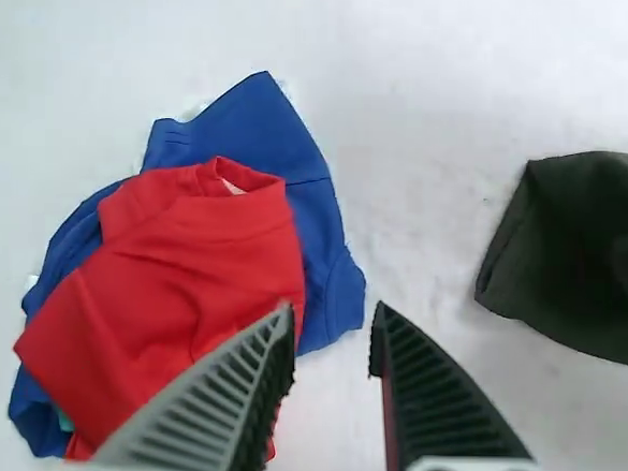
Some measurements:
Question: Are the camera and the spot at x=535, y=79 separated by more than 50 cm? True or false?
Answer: False

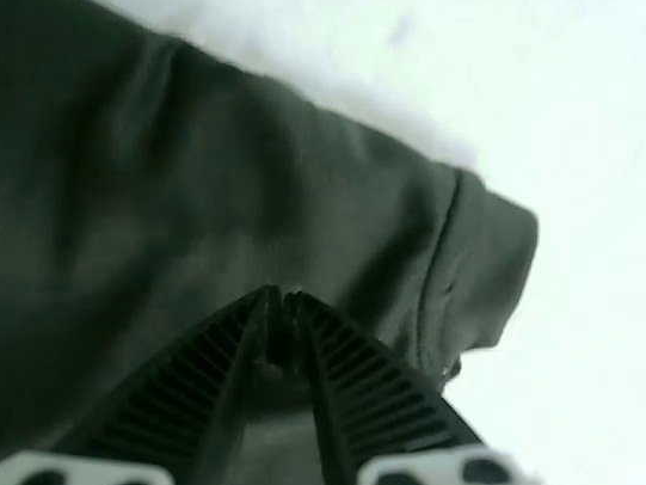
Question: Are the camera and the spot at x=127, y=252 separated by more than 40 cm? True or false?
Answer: False

